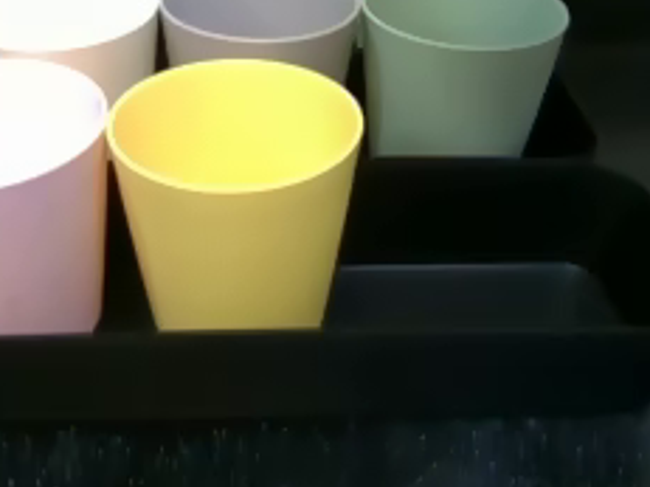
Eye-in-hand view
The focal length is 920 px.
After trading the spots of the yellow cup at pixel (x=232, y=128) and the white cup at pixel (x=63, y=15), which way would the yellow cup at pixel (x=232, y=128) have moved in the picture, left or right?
Left.
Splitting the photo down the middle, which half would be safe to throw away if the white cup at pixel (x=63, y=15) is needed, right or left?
Right.
